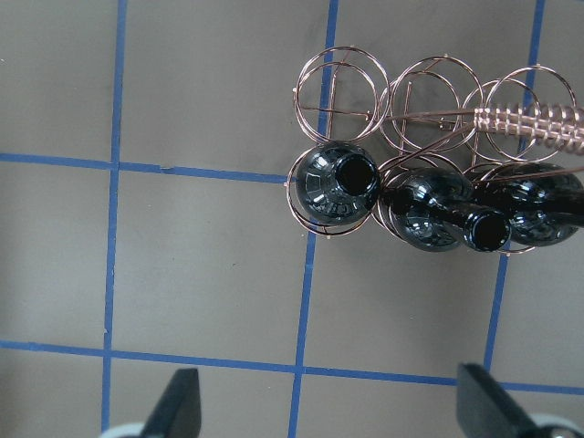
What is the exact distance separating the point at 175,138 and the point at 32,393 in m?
0.383

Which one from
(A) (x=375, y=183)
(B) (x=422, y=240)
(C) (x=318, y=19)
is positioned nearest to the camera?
(A) (x=375, y=183)

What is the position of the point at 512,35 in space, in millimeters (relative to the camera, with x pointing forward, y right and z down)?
(486, 249, -210)

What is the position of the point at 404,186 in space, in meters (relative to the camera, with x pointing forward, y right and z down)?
(0.364, 0.093, -0.026)

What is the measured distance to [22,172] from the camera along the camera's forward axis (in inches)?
20.04

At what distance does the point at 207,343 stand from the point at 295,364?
0.115m

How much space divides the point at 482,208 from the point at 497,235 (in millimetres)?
20

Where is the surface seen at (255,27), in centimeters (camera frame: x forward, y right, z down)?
(48.6, -4.8, -21.8)

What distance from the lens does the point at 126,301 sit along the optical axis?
529 millimetres

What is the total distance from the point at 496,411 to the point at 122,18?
53.2 centimetres

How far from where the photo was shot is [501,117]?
192mm

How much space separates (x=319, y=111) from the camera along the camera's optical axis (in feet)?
1.636

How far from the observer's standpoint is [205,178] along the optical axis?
0.509 m

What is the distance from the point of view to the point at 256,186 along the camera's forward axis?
510 millimetres

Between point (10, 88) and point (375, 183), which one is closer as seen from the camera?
point (375, 183)

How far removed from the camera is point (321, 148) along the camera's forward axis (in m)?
0.350

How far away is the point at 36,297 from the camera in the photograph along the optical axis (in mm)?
529

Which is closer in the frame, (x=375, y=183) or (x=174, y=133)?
(x=375, y=183)

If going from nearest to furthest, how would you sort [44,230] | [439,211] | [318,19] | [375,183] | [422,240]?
1. [375,183]
2. [439,211]
3. [422,240]
4. [318,19]
5. [44,230]

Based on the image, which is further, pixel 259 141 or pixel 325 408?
pixel 325 408

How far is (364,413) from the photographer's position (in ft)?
1.793

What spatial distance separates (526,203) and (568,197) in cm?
3.8

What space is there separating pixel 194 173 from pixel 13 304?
0.287 m
